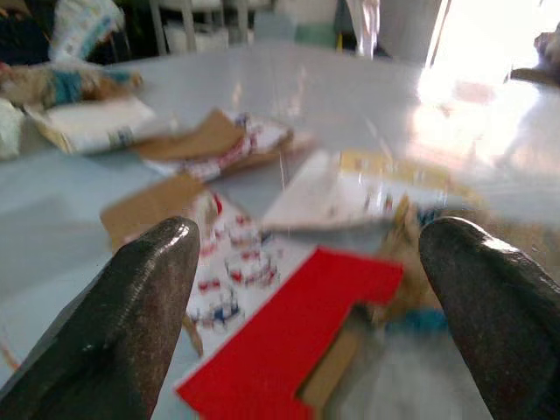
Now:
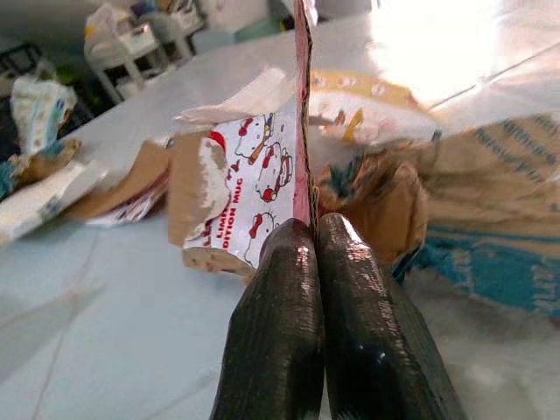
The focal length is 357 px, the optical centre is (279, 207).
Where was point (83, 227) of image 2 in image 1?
[141, 165]
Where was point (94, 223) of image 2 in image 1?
[150, 166]
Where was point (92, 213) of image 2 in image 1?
[152, 155]
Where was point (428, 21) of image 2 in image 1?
[487, 105]
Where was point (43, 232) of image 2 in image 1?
[98, 153]
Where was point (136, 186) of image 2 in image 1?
[198, 148]
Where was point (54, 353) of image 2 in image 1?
hidden
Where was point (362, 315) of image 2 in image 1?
on the gripper
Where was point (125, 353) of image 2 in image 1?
hidden
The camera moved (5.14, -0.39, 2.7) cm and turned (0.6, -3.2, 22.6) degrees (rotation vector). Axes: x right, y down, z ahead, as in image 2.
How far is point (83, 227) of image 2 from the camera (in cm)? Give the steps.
Match in image 1: (141, 165)
Lens distortion: small
Corrected for the turn = (141, 165) rotated by (-0.6, 3.2, -22.6) degrees = (158, 221)
Shift in x = 158 − 83 = 75 px
Pixels from centre = 158 − 279 = -121 px
Depth = (focal length × move right − pixels from centre × move ahead) ÷ shift = (357 × 5.14 − (-121) × 2.7) ÷ 75 = (1834.98 − (-326.7)) ÷ 75 = 2161.68 ÷ 75 = 28.8 cm
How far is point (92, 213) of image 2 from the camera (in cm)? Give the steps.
Match in image 1: (152, 155)
Lens distortion: small
Corrected for the turn = (152, 155) rotated by (-0.6, 3.2, -22.6) degrees = (164, 208)
Shift in x = 164 − 92 = 72 px
Pixels from centre = 164 − 279 = -115 px
Depth = (focal length × move right − pixels from centre × move ahead) ÷ shift = (357 × 5.14 − (-115) × 2.7) ÷ 72 = (1834.98 − (-310.5)) ÷ 72 = 2145.48 ÷ 72 = 29.8 cm
